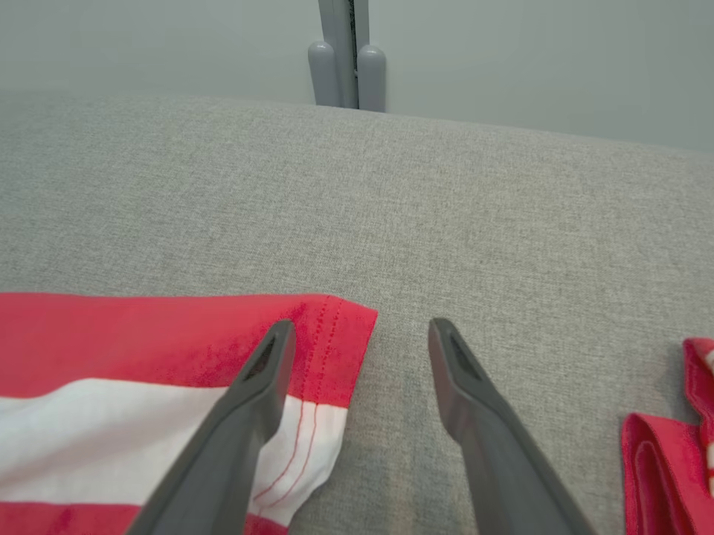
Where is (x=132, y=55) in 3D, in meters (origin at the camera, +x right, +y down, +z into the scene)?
(-0.375, -0.354, 0.627)

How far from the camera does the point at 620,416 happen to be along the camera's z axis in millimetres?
132

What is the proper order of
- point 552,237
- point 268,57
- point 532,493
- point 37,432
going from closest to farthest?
point 532,493
point 37,432
point 552,237
point 268,57

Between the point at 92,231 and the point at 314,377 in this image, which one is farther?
the point at 92,231

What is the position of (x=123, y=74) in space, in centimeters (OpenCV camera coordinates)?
(-41.2, -34.0, 66.2)

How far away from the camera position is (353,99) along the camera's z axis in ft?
1.931

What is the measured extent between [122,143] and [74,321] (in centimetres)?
13.8

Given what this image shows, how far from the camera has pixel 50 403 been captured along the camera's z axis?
0.396 feet

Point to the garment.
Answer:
(103, 342)

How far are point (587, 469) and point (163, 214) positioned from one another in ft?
0.754

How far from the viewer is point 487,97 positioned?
0.531m

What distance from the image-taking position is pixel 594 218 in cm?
19.7

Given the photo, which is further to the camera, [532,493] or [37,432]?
[37,432]

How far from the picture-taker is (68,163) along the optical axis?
0.238 metres

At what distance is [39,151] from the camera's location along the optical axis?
0.810ft

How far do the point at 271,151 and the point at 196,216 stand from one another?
0.064m

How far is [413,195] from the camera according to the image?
8.28 inches

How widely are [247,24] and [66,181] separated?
43.2 centimetres
